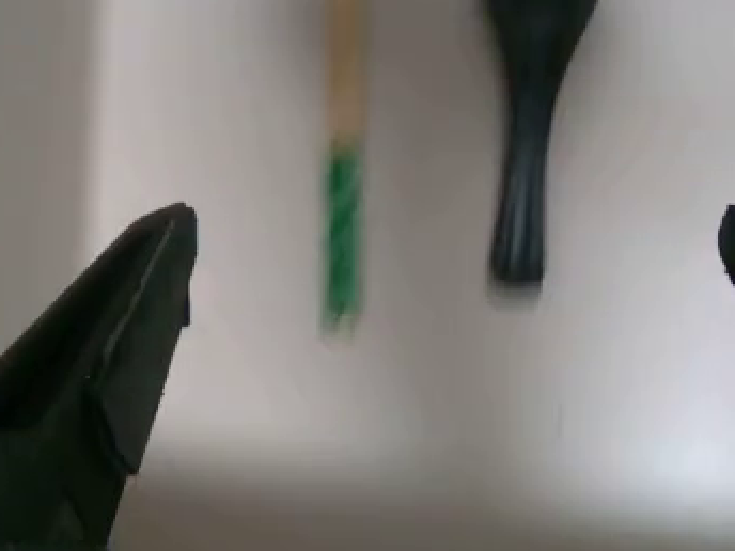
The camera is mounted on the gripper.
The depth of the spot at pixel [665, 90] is 25.2 centimetres.
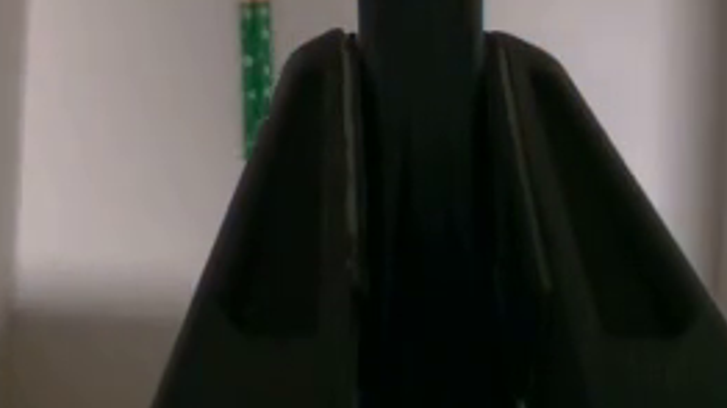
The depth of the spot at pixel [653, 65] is 39.6 centimetres.
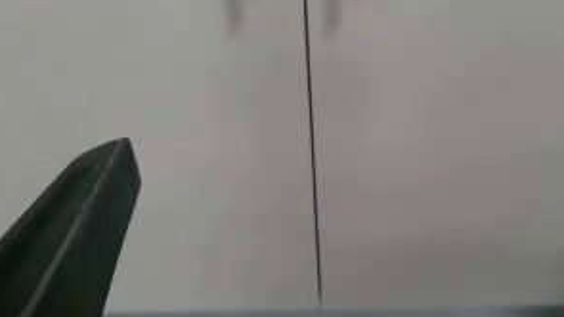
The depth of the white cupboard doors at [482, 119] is 62.0 centimetres.
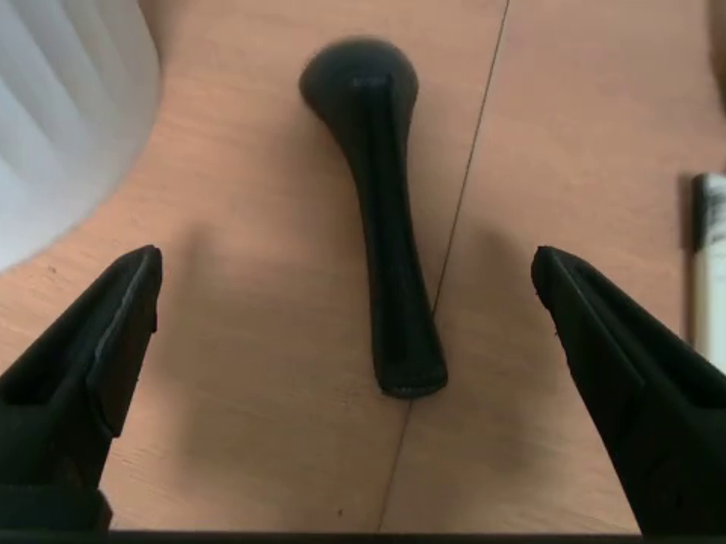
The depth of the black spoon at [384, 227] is 17.5 centimetres.
